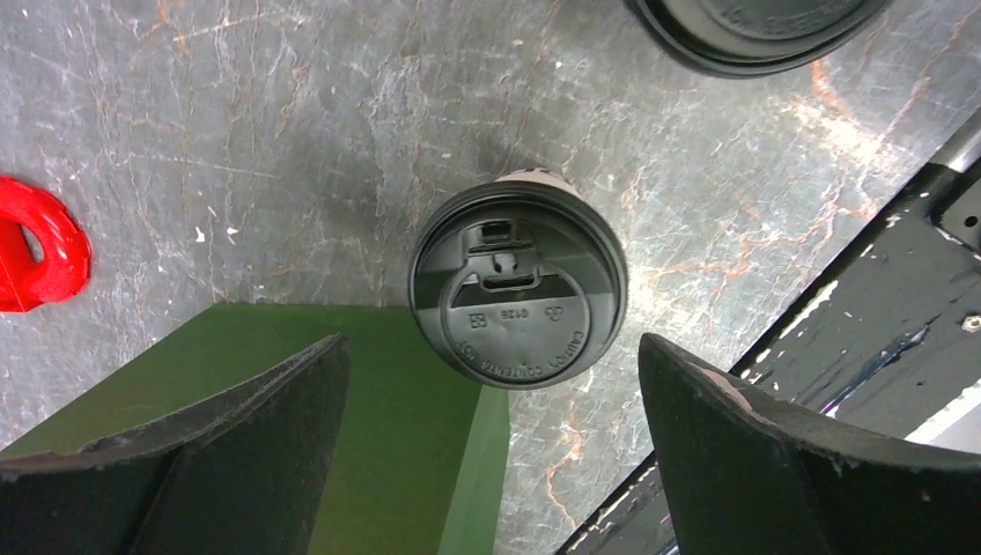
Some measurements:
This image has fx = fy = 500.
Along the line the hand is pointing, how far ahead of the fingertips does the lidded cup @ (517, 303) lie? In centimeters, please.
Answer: Projected onto the approach axis, the distance from the fingertips to the lidded cup @ (517, 303) comes to 3.6 centimeters.
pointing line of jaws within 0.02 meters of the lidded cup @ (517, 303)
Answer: no
